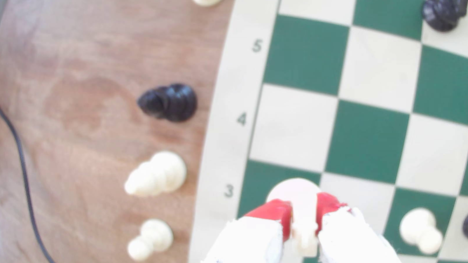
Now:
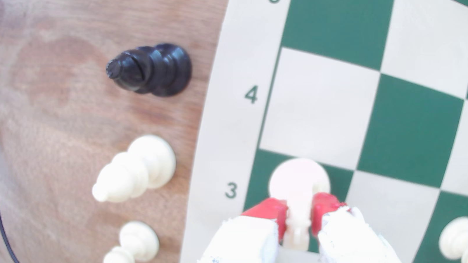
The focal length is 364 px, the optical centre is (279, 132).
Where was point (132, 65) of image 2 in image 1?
[155, 99]
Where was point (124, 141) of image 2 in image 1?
[146, 157]
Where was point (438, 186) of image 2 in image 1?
[393, 183]
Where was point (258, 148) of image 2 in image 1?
[248, 159]
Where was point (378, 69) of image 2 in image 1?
[337, 96]
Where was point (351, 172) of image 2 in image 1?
[320, 174]
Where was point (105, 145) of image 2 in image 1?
[130, 160]
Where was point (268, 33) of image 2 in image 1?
[253, 73]
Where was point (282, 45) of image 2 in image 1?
[263, 82]
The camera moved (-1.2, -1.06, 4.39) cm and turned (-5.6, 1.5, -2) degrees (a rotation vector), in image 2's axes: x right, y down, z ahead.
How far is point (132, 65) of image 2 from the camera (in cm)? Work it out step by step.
Same point in image 1: (155, 99)
Lens distortion: too large to triangulate
Estimated depth ≈ 9.3 cm
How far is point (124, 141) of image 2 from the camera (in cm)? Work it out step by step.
Same point in image 1: (146, 157)
Lens distortion: too large to triangulate
Estimated depth ≈ 13.8 cm
